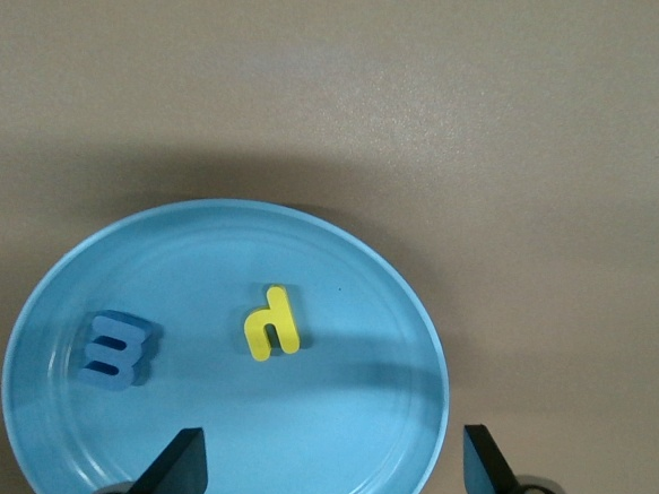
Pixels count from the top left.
Which direction, as seen by the camera, would carry the yellow letter at [271, 322] away from the blue letter at [115, 351] rather than toward it: left or right?
right
Suppose the arm on whichever side of the frame is closer handles the light blue plate at [435, 362]. Is that the right-side arm?
yes
To guard the yellow letter at [271, 322] against a sideways collision with the blue letter at [115, 351], on which side of the yellow letter at [271, 322] should a bumper go, right or left?
left
If a hand at the photo's centre reaches for the light blue plate at [435, 362], does it go right or left?
right
